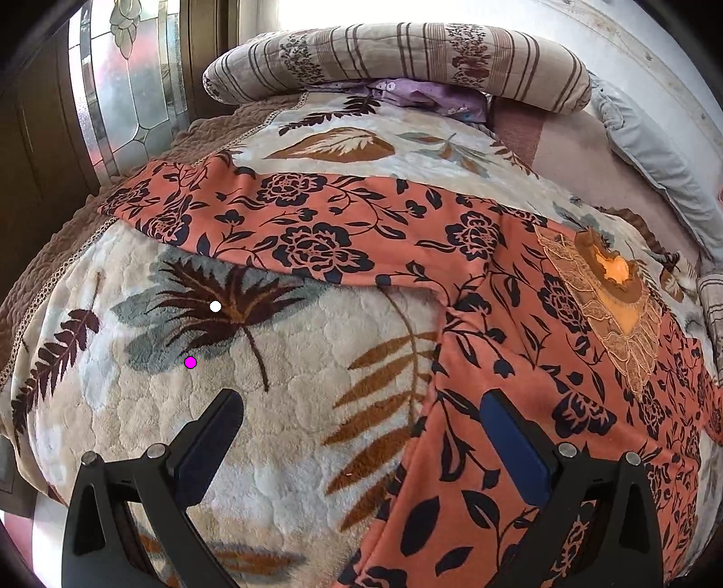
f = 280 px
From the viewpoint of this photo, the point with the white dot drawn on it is 16.9 cm away.
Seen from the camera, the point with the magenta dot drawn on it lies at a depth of 14.4 cm.
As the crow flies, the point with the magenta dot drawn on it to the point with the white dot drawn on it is 4.3 cm.
